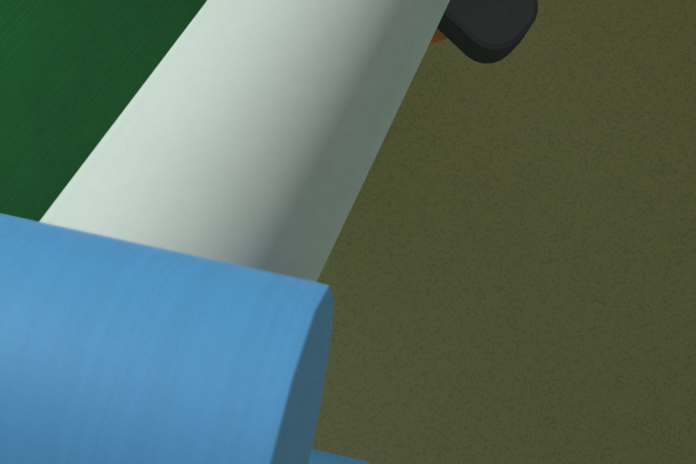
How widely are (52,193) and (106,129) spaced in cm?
4.4

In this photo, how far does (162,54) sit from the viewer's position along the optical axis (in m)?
0.757

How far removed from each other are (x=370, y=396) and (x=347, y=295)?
57mm

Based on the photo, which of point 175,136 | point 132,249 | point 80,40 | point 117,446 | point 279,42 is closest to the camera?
point 117,446

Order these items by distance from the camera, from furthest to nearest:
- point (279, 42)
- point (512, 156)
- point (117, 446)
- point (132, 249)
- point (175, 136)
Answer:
point (512, 156) > point (279, 42) > point (175, 136) > point (132, 249) > point (117, 446)

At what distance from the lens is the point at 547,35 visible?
84.2 cm

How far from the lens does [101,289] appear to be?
23.6 centimetres

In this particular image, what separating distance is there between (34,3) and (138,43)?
0.371 ft

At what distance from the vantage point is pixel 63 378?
0.225 metres

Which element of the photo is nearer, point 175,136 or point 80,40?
point 175,136

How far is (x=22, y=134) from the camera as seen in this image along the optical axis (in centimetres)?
66.8

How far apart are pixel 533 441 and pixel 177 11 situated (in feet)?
0.924

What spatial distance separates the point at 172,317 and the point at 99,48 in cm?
47.7

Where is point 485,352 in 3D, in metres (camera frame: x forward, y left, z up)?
(0.762, -0.071, -0.062)

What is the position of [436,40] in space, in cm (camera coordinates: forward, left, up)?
(73.9, -4.4, 9.6)

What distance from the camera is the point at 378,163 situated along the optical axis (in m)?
0.808

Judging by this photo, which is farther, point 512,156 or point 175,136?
point 512,156

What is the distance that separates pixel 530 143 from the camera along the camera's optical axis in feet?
2.669

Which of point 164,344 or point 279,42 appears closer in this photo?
point 164,344

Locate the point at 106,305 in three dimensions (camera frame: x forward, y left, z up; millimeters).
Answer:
(233, 38, -12)

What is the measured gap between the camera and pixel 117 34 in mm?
699

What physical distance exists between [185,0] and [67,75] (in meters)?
0.096

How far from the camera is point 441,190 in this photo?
80.1 cm
